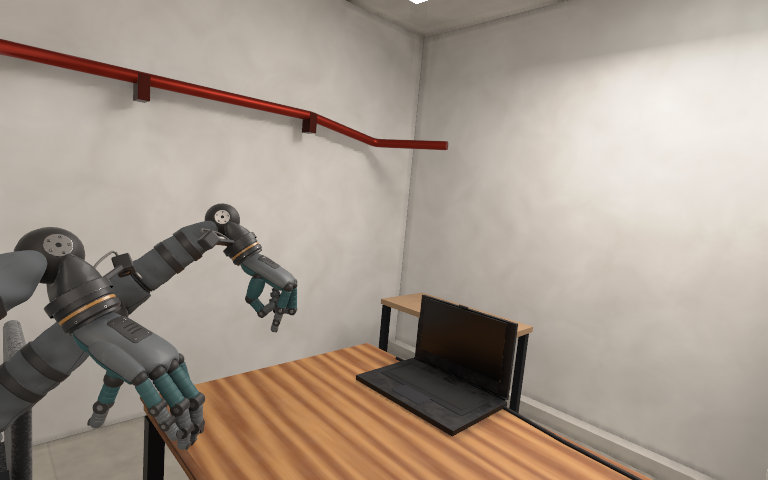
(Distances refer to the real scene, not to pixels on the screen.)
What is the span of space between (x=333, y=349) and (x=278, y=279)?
3085 millimetres

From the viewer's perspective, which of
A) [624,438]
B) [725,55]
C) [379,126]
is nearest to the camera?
[725,55]

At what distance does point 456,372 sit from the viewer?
189.4cm

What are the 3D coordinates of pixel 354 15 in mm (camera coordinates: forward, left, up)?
(3373, 235, 1785)

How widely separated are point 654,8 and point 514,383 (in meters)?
2.55

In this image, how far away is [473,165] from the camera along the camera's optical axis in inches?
140.32

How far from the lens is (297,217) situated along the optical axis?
3.28 m

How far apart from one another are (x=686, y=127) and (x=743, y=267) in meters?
0.85

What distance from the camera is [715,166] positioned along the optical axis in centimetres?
239.8

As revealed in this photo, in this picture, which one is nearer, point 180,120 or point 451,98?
point 180,120

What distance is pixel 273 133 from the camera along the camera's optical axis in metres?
3.04

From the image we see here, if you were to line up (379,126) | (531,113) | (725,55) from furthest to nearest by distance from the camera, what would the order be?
(379,126), (531,113), (725,55)

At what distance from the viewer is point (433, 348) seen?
1.97 meters

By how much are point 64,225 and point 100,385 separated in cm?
96.8

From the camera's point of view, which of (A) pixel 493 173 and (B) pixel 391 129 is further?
(B) pixel 391 129

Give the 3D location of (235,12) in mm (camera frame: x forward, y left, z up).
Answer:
(2740, 959, 1469)

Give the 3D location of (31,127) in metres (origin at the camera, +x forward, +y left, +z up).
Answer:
(2.136, 1.774, 0.566)

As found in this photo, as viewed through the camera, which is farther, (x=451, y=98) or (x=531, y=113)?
(x=451, y=98)

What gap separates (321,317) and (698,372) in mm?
2607

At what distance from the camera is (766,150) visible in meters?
2.24

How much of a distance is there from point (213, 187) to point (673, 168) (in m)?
2.87

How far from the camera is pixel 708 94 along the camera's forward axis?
2416mm

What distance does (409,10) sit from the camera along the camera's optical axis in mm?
3380
